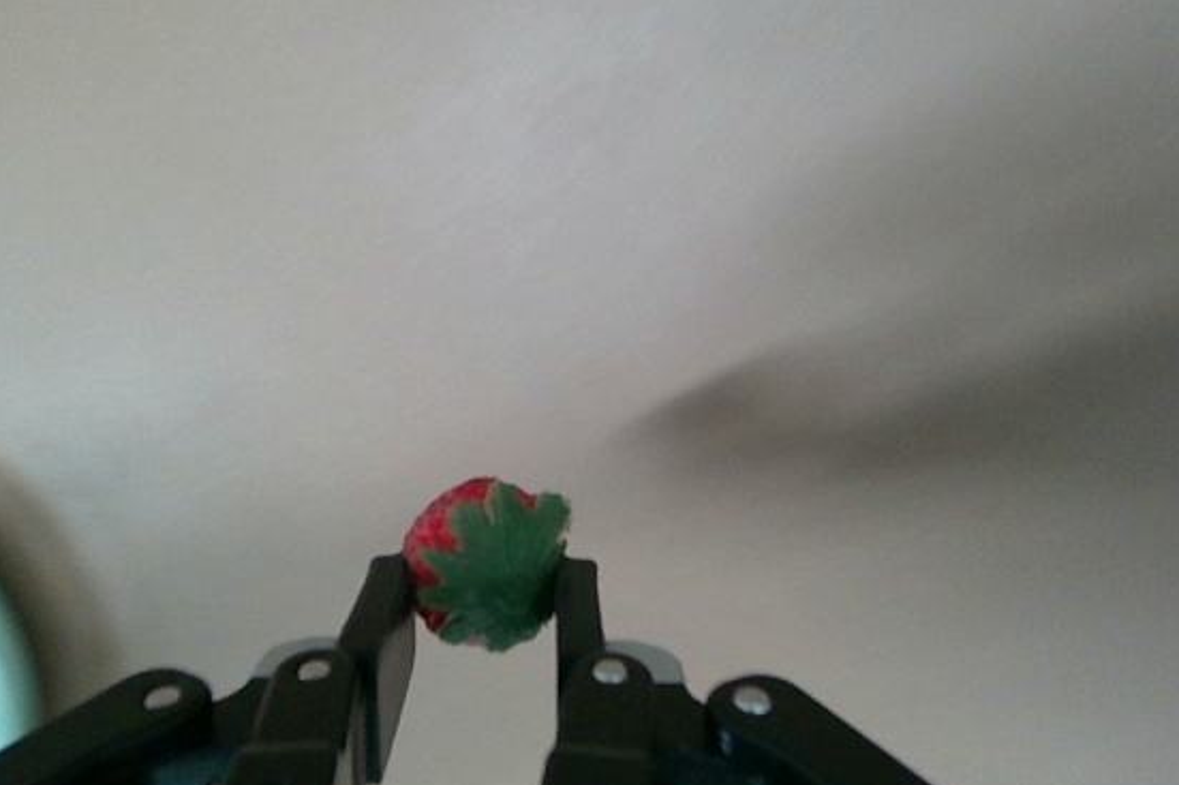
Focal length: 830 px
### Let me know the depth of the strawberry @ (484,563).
Its depth is about 149 mm.

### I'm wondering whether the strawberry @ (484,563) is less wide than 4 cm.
Yep.

